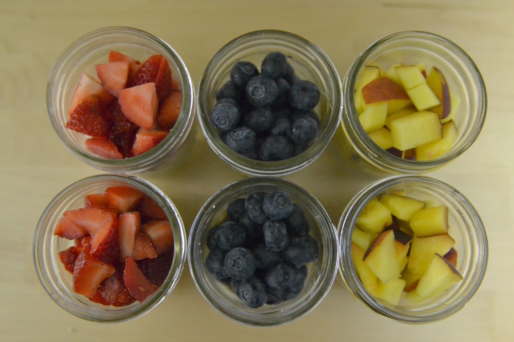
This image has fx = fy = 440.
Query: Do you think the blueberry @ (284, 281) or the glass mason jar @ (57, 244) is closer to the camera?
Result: The blueberry.
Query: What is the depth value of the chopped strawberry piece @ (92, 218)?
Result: 0.222 metres.
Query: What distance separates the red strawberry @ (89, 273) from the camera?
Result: 0.213 metres.
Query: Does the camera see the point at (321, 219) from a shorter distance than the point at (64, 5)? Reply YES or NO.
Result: YES.
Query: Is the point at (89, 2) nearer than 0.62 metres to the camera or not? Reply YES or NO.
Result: YES.
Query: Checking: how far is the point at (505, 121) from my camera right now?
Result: 0.265 metres.
